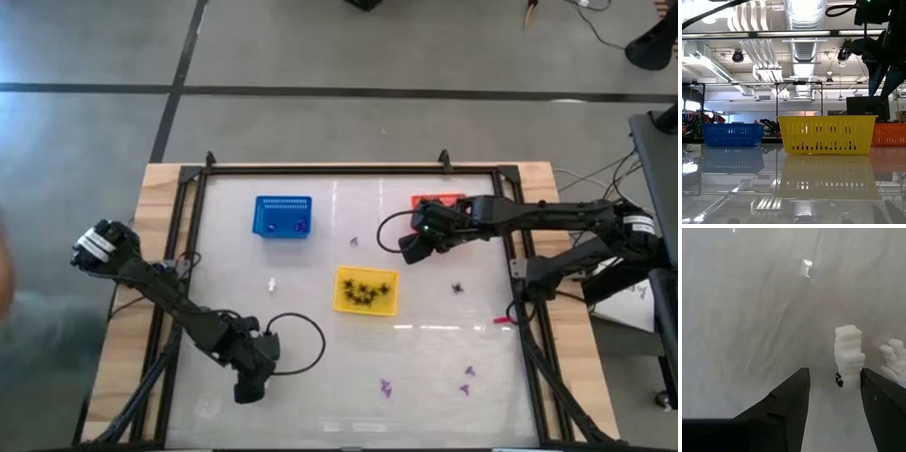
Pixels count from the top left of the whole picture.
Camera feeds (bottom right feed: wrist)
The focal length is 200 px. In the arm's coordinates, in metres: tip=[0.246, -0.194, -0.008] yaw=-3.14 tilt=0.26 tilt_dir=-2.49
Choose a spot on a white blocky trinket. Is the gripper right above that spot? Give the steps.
White blocky trinket: pixel (849, 354)
Where the gripper would land: (834, 377)
Offset right in the image ≈ 0.003 m
Offset up in the image ≈ 0.016 m
Image right, in the arm's axes = (cos(yaw), sin(yaw)) = (cos(-3.14), sin(-3.14)) = (-1.000, -0.002)
Image up, in the arm's axes = (-sin(yaw), cos(yaw)) = (0.002, -1.000)
Move = offset right * image right + offset up * image up = 0.003 * (-1.000, -0.002) + 0.016 * (0.002, -1.000) = (-0.003, -0.016) m
New position = tip + move = (0.246, -0.194) + (-0.003, -0.016) = (0.243, -0.210) m
Distance to move = sqrt((-0.003)^2 + (-0.016)^2) = 0.016 m
Lined up (within 0.02 m)? 0.016 < 0.02, so yes
